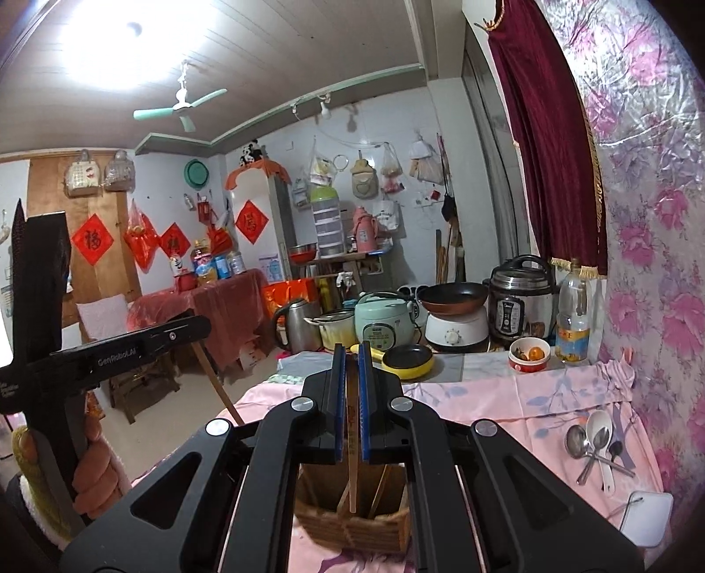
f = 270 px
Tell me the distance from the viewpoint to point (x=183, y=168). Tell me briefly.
The z-distance from the camera to point (x=183, y=168) is 2.45 metres.
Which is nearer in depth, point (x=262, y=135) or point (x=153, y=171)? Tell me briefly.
Out of point (x=262, y=135) and point (x=153, y=171), closest to the camera is point (x=153, y=171).
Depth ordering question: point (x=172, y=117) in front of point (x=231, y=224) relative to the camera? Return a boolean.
True
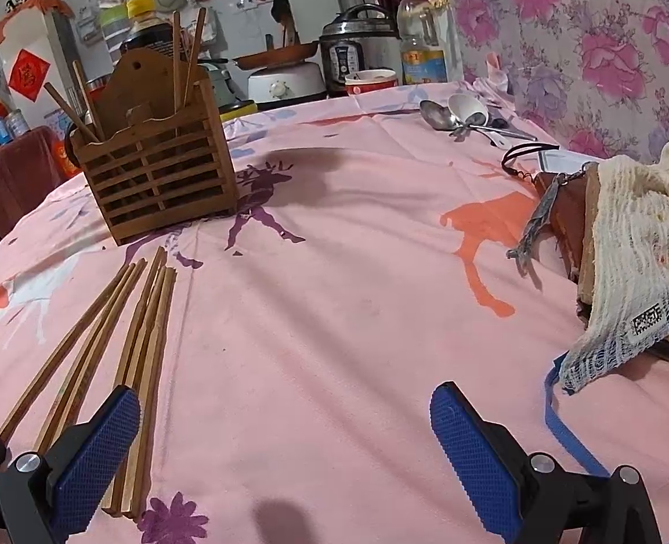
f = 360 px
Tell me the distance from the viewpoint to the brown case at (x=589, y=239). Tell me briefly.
The z-distance from the camera to the brown case at (x=589, y=239) is 0.17 metres.
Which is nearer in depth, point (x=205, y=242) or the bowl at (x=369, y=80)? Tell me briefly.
Out of point (x=205, y=242) and the bowl at (x=369, y=80), closest to the camera is point (x=205, y=242).
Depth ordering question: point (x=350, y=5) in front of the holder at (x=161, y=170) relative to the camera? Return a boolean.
False
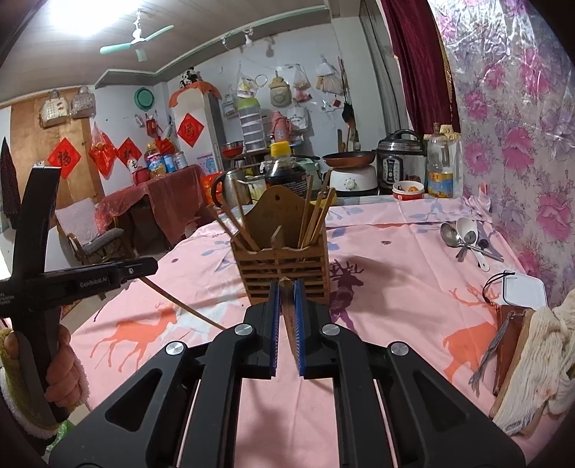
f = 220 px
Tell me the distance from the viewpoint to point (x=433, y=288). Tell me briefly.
The z-distance from the camera to point (x=433, y=288) is 0.31 metres.
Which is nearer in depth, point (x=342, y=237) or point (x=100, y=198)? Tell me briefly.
Out of point (x=342, y=237) and point (x=100, y=198), closest to the camera is point (x=342, y=237).
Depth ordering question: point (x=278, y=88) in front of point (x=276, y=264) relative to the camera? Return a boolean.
False
